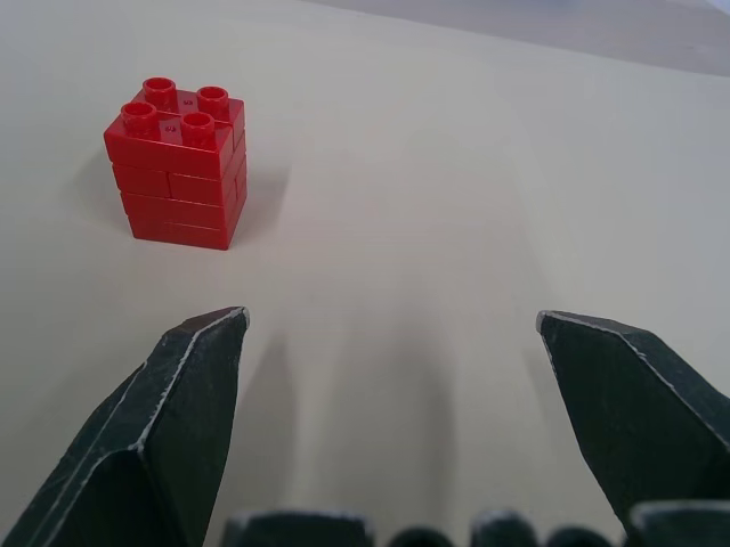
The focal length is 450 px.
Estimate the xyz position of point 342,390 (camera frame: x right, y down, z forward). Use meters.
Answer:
(-0.005, 0.031, 0.119)

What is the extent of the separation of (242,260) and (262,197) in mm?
33

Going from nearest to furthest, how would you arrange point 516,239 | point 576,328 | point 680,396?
1. point 680,396
2. point 576,328
3. point 516,239

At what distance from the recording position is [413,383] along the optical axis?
0.124 metres

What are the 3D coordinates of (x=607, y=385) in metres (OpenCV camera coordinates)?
(0.042, 0.019, 0.077)

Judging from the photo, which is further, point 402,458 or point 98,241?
point 98,241

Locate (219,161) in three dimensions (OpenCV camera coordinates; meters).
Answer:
(-0.040, -0.032, 0.129)

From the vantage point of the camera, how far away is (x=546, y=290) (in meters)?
0.159

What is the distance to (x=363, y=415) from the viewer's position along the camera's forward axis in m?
0.115

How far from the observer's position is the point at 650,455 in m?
0.067

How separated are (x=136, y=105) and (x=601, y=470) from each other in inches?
5.66

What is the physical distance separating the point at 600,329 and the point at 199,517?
0.072 metres

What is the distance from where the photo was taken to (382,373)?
0.409 feet

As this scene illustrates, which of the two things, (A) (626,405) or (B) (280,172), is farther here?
(B) (280,172)

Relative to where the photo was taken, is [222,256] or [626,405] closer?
[626,405]

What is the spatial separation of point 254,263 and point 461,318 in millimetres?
68

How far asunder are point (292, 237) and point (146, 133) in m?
0.054

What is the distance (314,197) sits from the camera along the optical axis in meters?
0.172

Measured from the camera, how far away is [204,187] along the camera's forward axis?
0.442ft

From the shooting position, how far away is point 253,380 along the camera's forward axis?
0.383 feet

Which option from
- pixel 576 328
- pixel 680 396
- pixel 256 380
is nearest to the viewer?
pixel 680 396

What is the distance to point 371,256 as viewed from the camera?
6.14 inches
